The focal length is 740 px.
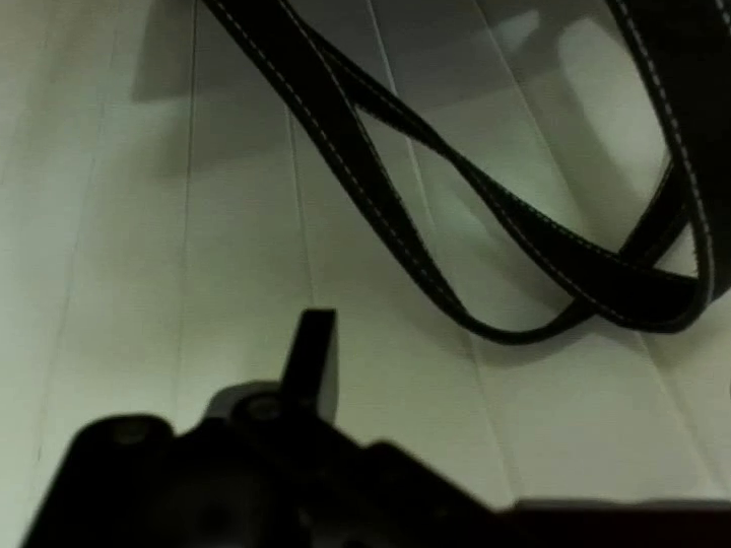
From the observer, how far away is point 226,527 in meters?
0.117

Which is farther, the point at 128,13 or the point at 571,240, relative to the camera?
the point at 128,13

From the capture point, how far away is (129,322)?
1.561ft

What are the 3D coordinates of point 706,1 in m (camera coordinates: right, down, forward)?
(0.099, -0.079, 0.212)

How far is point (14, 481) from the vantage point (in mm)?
420

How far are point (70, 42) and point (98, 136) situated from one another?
188 mm

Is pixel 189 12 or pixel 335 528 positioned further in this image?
pixel 189 12

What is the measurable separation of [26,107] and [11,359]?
306 mm

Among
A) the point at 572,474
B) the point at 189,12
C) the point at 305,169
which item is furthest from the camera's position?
the point at 189,12

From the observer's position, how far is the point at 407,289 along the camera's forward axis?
428 mm

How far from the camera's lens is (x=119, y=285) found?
501 millimetres

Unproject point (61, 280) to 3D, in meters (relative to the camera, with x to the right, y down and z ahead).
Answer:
(-0.208, 0.004, 0.519)

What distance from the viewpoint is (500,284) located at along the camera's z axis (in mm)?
410

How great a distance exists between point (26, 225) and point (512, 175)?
365 millimetres

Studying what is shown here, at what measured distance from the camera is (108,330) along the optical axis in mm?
477

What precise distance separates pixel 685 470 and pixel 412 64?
36.1cm

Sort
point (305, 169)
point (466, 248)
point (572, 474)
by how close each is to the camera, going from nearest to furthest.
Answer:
point (572, 474) → point (466, 248) → point (305, 169)

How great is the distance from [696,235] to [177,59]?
0.540 m

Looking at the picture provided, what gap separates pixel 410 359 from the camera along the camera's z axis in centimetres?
39.8

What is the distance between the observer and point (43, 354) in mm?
478

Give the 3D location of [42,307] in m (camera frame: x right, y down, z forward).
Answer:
(-0.215, 0.022, 0.506)

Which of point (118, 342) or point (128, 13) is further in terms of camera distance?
point (128, 13)

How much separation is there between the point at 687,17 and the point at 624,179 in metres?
0.224
